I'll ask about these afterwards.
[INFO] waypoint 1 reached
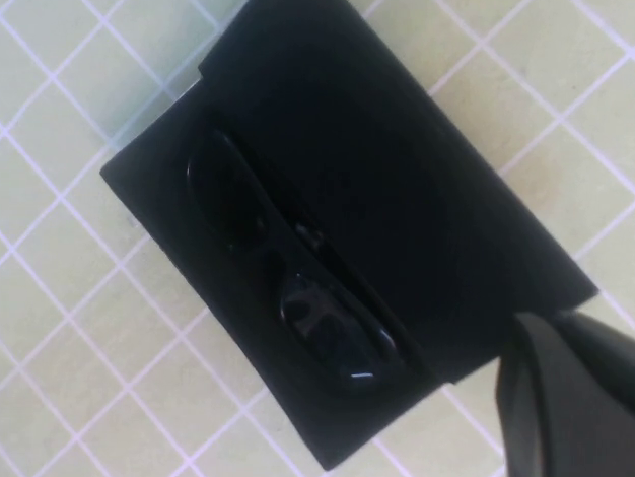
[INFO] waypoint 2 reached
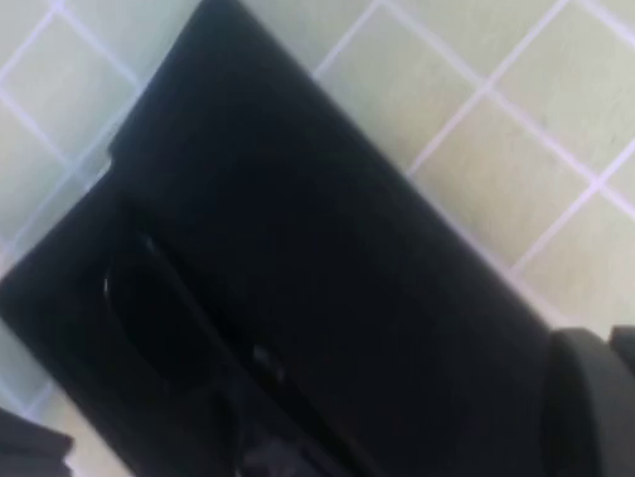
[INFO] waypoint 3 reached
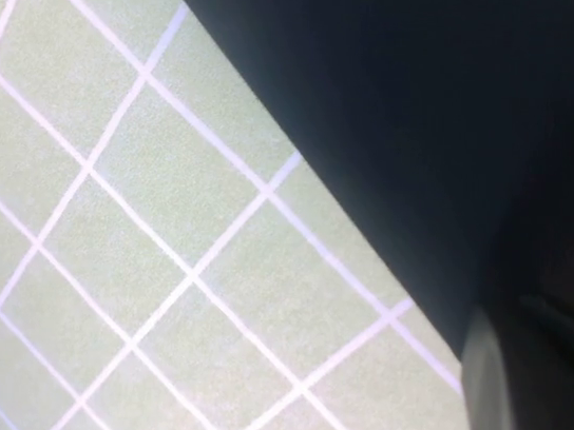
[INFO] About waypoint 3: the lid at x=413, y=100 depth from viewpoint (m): 0.154
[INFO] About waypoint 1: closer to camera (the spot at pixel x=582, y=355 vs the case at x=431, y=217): spot at pixel x=582, y=355
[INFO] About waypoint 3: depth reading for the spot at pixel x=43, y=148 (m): 0.204
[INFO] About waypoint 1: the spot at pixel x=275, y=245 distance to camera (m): 0.259
